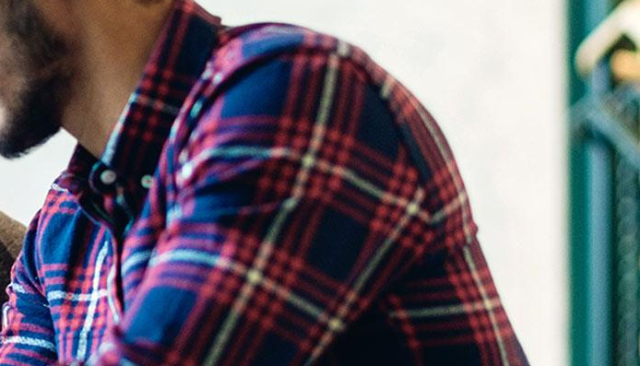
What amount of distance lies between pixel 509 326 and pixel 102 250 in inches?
16.4

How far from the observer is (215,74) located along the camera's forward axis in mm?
1467

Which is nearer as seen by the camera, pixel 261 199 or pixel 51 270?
pixel 261 199

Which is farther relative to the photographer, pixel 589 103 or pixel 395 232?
pixel 589 103

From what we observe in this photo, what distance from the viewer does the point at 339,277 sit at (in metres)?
1.37

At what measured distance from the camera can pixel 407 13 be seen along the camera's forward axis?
17.0ft

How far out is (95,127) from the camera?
5.42ft

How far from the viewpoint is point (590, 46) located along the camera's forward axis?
4.76 m

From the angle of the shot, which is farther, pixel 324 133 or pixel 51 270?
pixel 51 270

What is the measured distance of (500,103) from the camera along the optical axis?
5170 millimetres

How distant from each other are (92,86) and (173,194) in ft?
0.74

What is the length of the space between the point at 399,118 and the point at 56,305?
47 cm

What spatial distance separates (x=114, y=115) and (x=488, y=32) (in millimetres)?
3648

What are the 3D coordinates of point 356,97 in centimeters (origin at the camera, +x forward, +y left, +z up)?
(143, -3, 7)

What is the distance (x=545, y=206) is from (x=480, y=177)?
0.73 ft

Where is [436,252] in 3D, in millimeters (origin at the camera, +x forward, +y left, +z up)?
(1468, -101, -60)

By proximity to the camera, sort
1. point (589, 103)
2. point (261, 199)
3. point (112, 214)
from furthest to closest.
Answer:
point (589, 103) > point (112, 214) > point (261, 199)

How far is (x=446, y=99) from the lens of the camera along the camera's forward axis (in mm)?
5167

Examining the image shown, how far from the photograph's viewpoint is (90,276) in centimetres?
170

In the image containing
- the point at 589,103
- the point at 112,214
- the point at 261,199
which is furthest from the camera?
the point at 589,103

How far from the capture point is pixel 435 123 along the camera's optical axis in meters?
1.50

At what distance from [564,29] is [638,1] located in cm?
50

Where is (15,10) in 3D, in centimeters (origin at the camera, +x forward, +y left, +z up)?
(163, 29, 17)
